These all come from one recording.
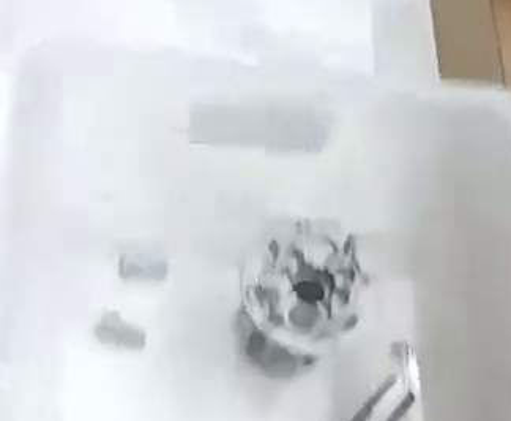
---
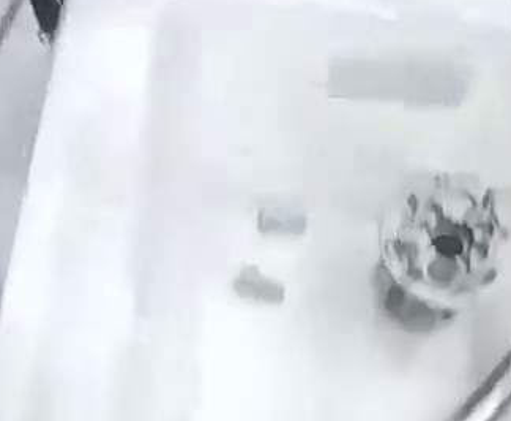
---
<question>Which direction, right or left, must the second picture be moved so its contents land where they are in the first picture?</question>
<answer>Left.</answer>
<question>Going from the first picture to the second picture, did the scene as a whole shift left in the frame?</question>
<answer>No.</answer>
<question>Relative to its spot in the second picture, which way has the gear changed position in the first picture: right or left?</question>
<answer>Left.</answer>
